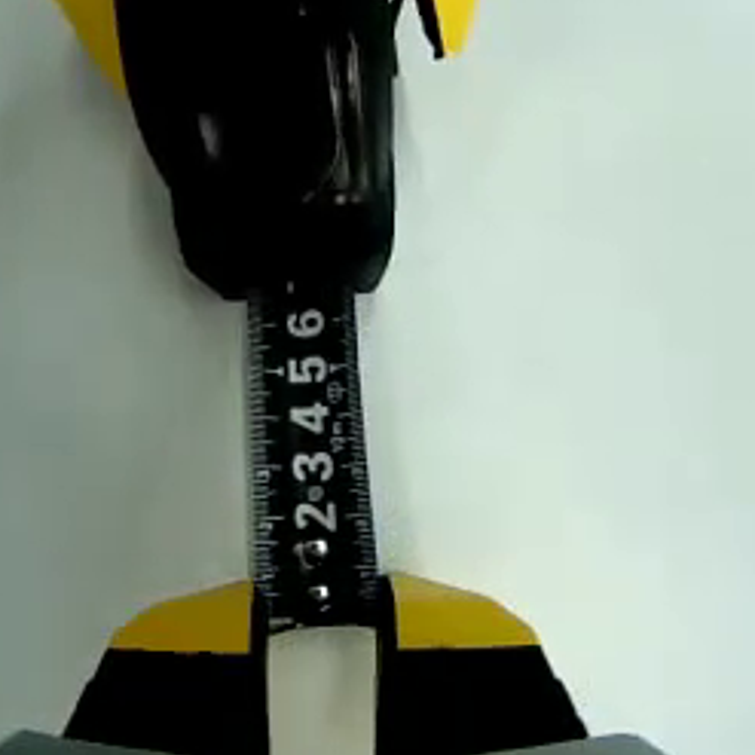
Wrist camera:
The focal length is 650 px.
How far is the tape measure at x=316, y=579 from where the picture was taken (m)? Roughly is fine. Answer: 0.12 m.
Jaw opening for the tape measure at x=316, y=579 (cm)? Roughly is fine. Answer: 2 cm.
